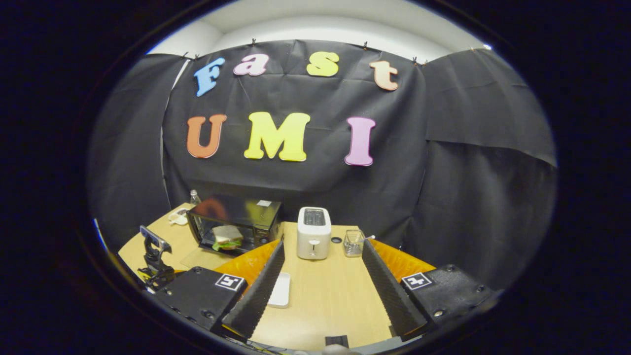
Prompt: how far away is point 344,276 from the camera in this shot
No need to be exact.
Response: approximately 18 inches

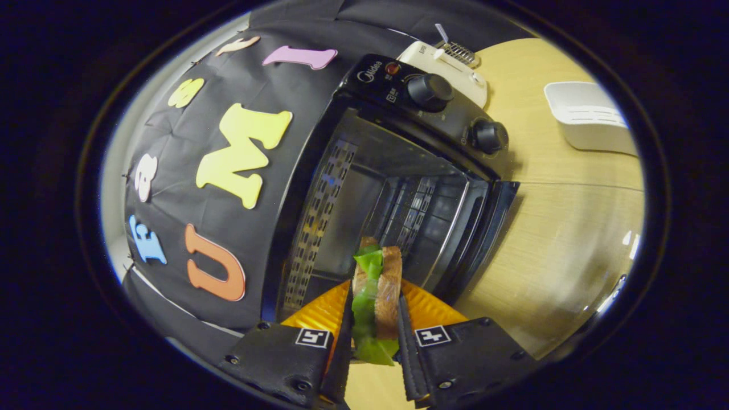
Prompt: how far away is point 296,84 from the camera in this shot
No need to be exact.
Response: approximately 17 inches

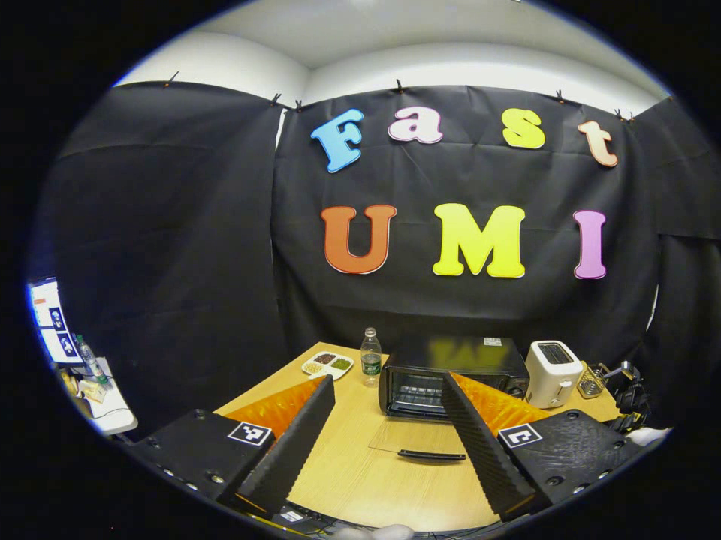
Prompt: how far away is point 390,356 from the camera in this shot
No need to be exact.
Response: approximately 20 inches

